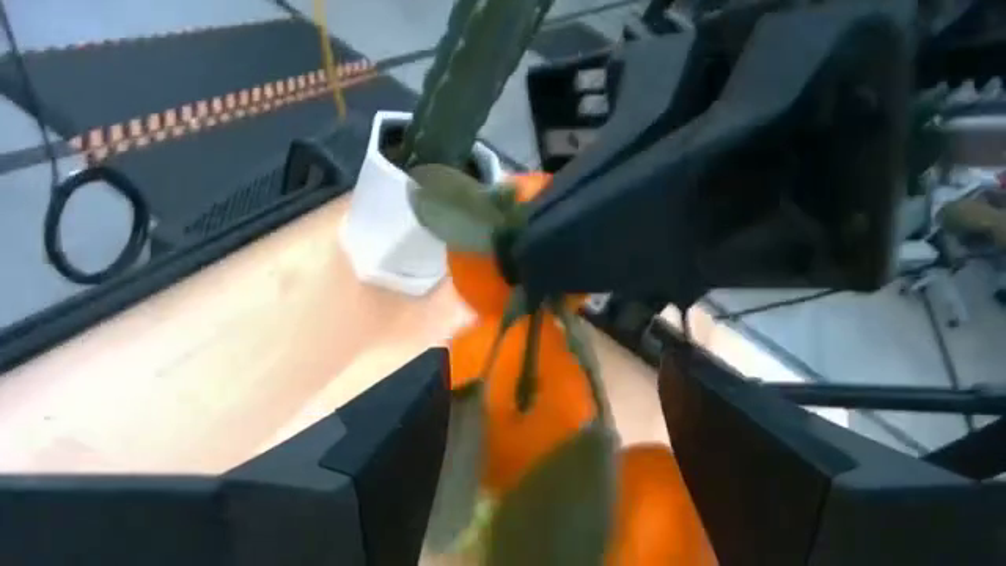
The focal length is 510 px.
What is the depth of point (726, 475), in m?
0.079
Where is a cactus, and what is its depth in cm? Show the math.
Position in the image: (494, 25)
Edges: (434, 60), (499, 95)
Size in the image = sqrt((499 - 434)**2 + (95 - 60)**2) = 74 px
True size ~ 5.8 cm
Distance from the camera = focal length * true size / size in the image = 510 * 5.8 / 74 = 40.0 cm
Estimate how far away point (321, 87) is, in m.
2.311
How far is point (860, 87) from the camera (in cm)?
9.8
